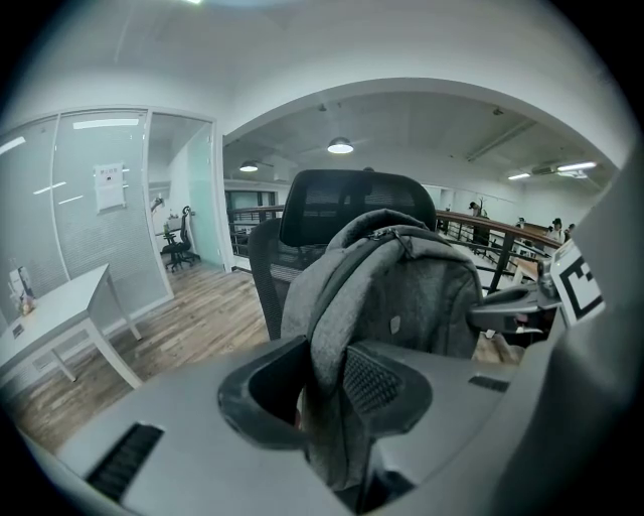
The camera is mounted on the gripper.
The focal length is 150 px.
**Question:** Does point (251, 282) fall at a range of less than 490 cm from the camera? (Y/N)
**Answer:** Y

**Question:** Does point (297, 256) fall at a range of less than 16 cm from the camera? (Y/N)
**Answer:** N

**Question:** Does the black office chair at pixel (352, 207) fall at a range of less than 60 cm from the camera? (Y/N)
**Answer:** Y

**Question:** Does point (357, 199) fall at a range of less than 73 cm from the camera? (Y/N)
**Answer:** Y

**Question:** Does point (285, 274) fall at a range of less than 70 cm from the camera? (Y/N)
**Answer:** Y

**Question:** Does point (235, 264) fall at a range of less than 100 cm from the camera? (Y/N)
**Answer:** N

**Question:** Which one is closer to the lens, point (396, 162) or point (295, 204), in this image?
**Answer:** point (295, 204)

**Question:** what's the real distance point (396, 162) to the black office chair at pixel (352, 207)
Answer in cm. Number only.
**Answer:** 585.9

